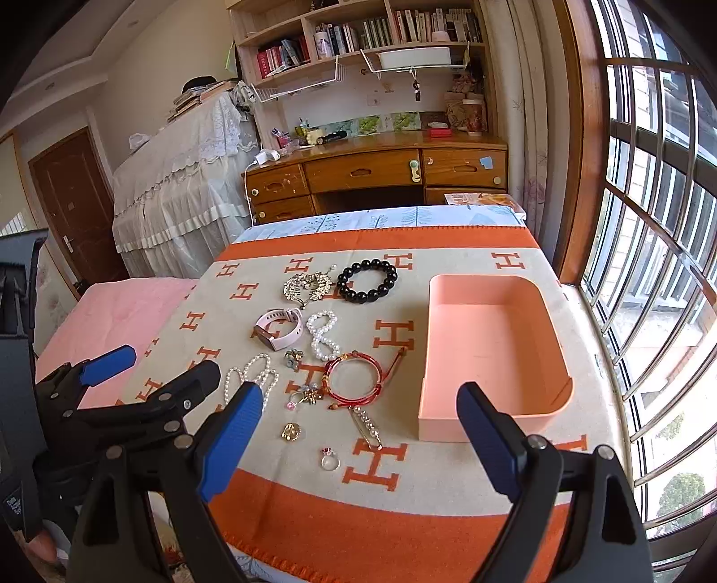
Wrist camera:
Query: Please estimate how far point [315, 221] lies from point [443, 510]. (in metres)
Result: 0.601
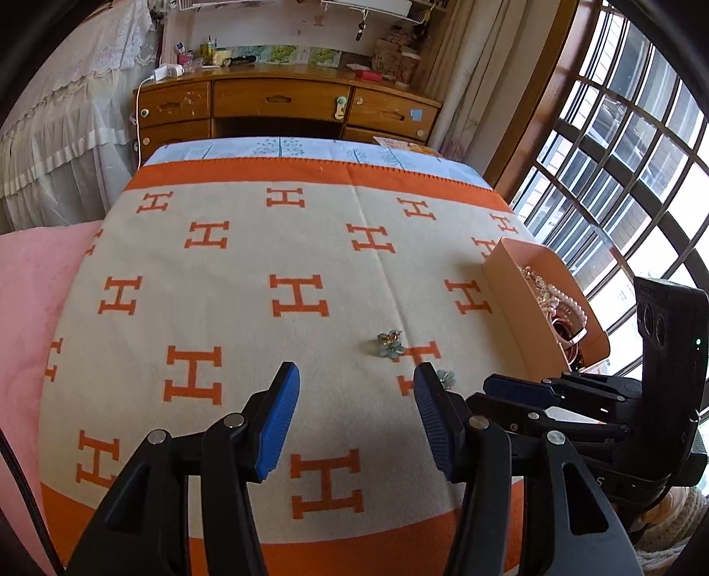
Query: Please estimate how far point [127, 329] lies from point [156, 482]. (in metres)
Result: 0.185
